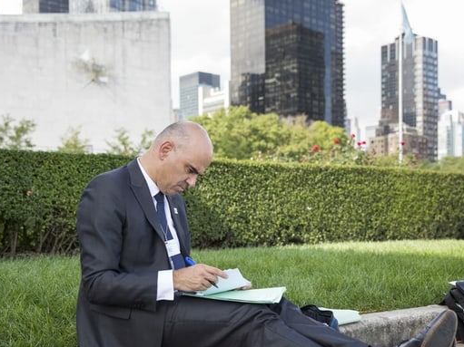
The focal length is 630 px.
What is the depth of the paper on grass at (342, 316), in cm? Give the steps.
Opposite edges: (319, 308), (358, 311)
True size ≈ 26.3 cm
Apparent size = √((358 − 319)² + (311 − 308)²) = 39 px
Distance = focal length × true size ÷ apparent size = 630 × 26.3 ÷ 39 = 424.8 cm
